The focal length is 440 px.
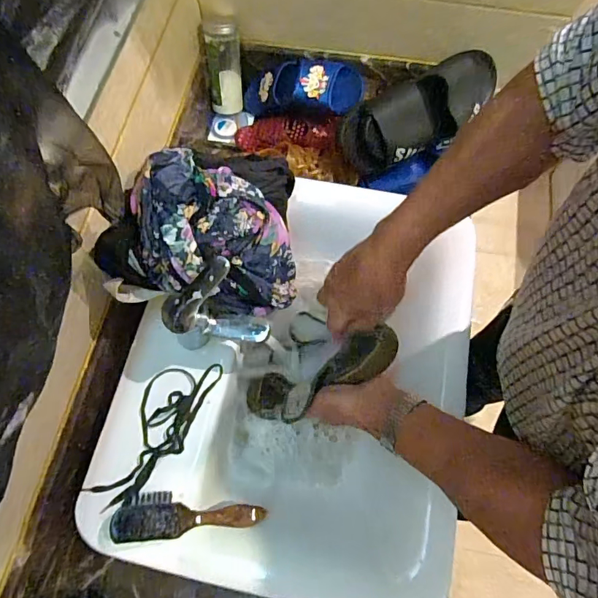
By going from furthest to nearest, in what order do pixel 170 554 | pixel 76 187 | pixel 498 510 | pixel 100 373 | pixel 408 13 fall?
pixel 408 13 → pixel 100 373 → pixel 170 554 → pixel 76 187 → pixel 498 510

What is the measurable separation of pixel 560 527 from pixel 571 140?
0.32 metres

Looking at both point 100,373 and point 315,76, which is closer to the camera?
point 100,373

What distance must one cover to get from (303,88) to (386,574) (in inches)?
27.97

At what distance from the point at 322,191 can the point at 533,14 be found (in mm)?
443

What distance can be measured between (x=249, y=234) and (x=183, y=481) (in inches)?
12.48

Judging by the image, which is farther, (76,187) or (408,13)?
(408,13)

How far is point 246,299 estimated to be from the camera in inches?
22.10

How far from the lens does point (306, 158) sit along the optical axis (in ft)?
2.42

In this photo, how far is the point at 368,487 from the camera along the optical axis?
63.3cm

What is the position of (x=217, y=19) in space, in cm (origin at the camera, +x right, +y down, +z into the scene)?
(-14.2, -48.8, 76.7)

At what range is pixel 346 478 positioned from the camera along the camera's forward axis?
642 mm

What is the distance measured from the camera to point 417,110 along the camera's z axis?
69.3 cm

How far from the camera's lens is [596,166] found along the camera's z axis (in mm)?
335

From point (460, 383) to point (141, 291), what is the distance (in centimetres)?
44.5

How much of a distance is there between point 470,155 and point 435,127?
0.33 m

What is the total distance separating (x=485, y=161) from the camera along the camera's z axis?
412 mm

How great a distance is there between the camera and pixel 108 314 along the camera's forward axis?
638 millimetres

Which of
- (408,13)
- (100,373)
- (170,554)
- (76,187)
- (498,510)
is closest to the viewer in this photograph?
(498,510)

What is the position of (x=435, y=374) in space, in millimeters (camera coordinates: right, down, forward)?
(193, 106, 625)

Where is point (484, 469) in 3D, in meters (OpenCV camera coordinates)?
(0.179, 0.164, 0.429)

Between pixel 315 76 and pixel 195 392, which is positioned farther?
pixel 315 76

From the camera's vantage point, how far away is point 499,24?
71.8cm
